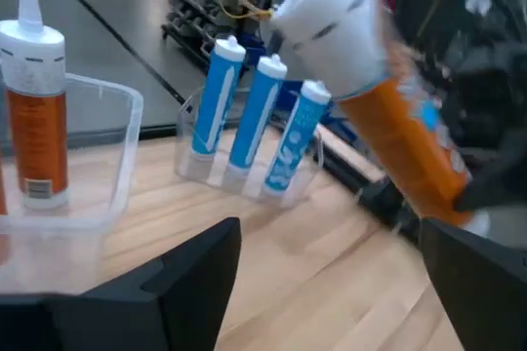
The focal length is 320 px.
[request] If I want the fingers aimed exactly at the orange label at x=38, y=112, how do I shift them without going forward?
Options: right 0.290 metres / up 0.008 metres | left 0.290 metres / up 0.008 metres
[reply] left 0.290 metres / up 0.008 metres
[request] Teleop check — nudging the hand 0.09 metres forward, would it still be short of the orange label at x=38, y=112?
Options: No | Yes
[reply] Yes
